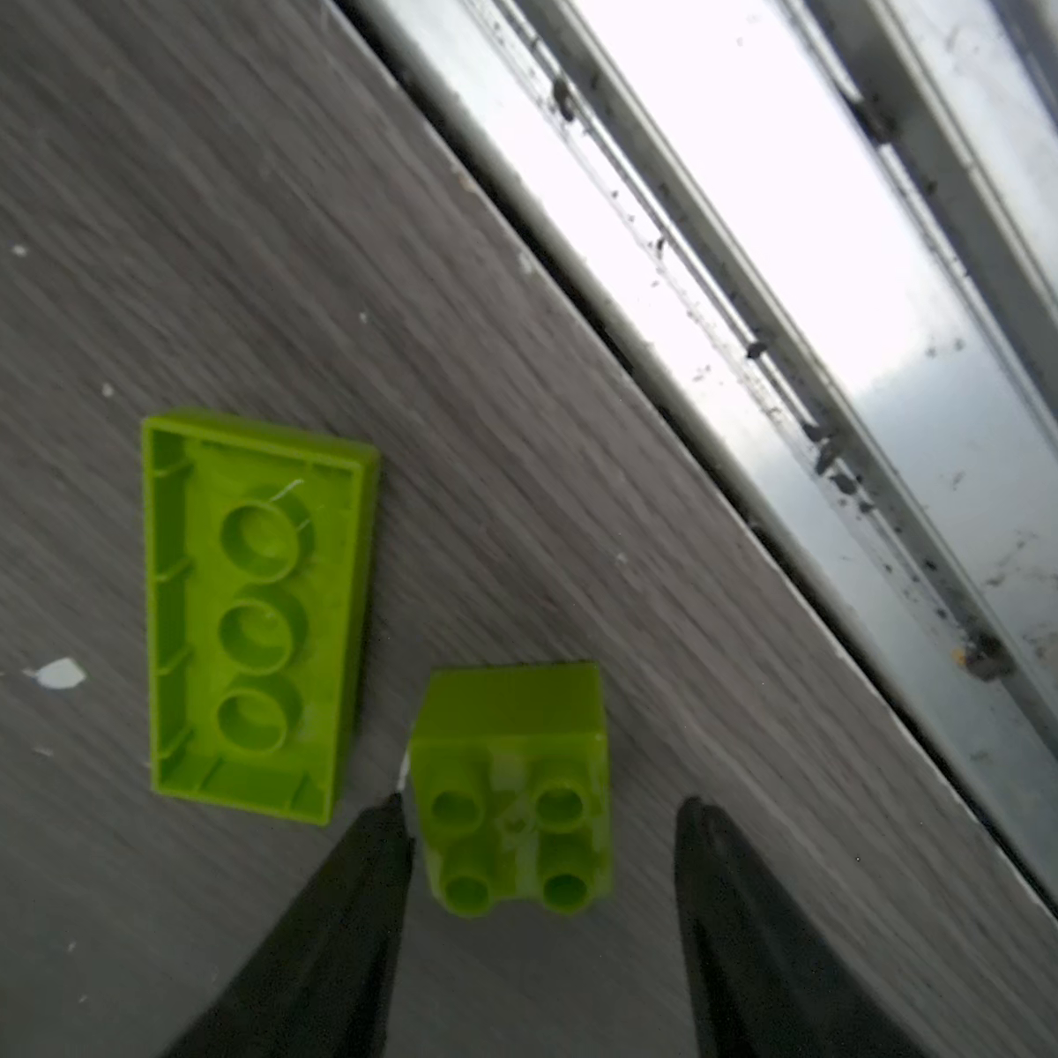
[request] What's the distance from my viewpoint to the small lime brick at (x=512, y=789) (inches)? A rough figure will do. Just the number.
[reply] 4
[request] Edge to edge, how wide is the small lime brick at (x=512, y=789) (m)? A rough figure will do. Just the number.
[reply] 0.03
